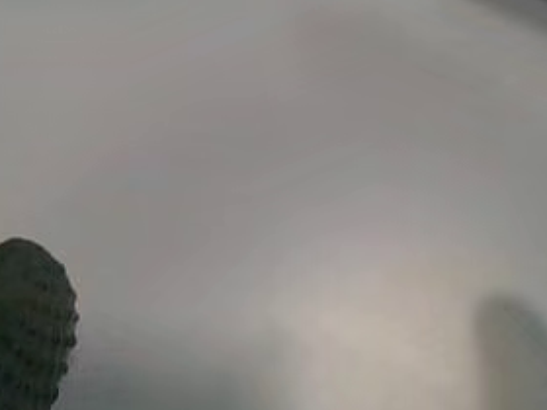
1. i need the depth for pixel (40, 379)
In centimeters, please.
8.6 cm
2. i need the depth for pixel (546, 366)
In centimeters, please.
12.2 cm
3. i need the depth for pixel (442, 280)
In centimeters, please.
13.2 cm
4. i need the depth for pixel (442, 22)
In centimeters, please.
19.3 cm
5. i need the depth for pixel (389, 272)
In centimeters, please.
13.1 cm
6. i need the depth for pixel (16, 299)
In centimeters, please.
8.2 cm
